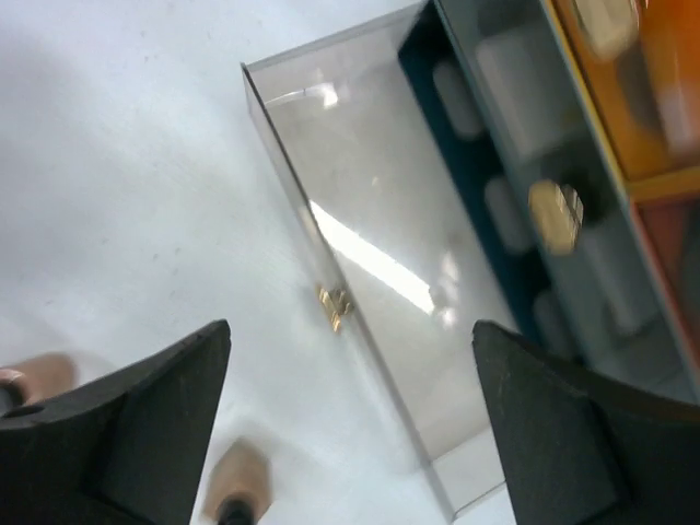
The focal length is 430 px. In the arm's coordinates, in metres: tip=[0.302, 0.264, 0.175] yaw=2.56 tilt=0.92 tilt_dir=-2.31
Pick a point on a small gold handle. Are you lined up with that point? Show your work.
Small gold handle: at (334, 300)
Going straight down, the gripper lands at: (301, 311)
Error right in the picture ≈ 0.019 m
Error up in the picture ≈ 0.009 m
Picture right, in the arm's axes = (cos(yaw), sin(yaw)) = (cos(2.56), sin(2.56)) = (-0.836, 0.549)
Picture up, in the arm's axes = (-sin(yaw), cos(yaw)) = (-0.549, -0.836)
Move = error right · picture right + error up · picture up = 0.019 · (-0.836, 0.549) + 0.009 · (-0.549, -0.836) = (-0.021, 0.003) m
New position = tip + move = (0.302, 0.264) + (-0.021, 0.003) = (0.281, 0.267) m
Length of the move = √((-0.021)² + 0.003²) = 0.021 m
Lined up (within 0.02 m)? 0.021 ≥ 0.02, so no
